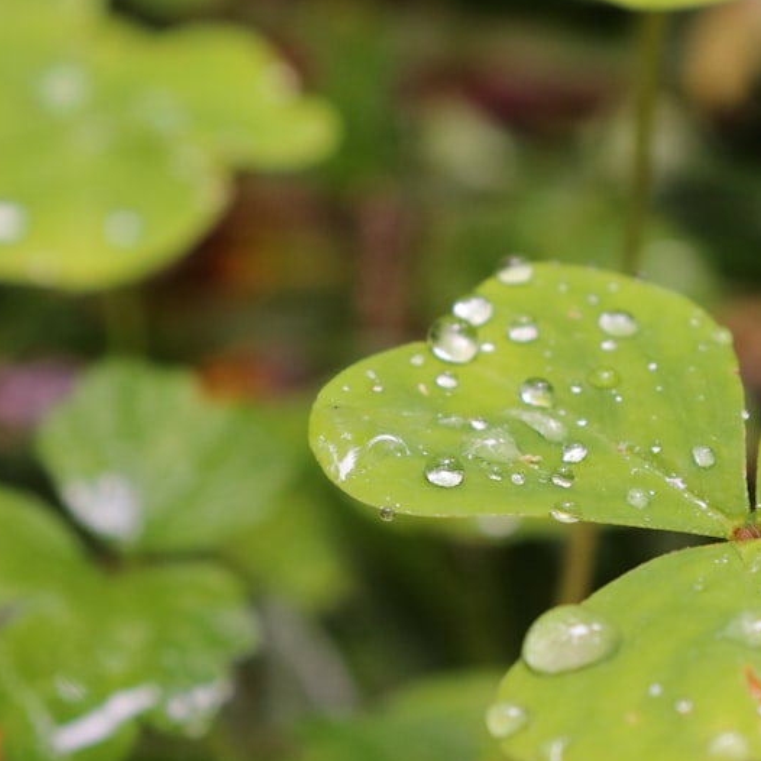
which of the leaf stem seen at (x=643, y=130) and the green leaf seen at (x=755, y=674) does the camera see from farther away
The leaf stem.
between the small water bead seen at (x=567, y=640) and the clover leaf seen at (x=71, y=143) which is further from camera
The clover leaf.
